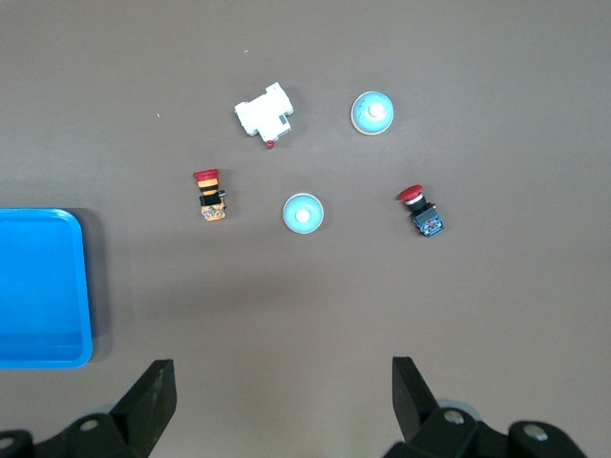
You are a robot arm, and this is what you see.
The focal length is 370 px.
- Taking depth into account, what's the distance between the point at [514, 368] and the point at [60, 65] (cm)? Round it.
- 88 cm
- Taking depth into account, what's the distance between the point at [91, 264] and the point at [556, 31] (cm)? Round it.
- 81 cm
- Taking depth into account, what's the distance between the point at [103, 149] and the point at [73, 427] (cm)? Round it.
- 57 cm
- Estimate the distance from the camera to the point at [556, 31]. [cm] Round it.
- 55 cm
- Tell me how far into the scene the point at [60, 65] sits, measured from the camera. [cm] Round it.
- 56 cm
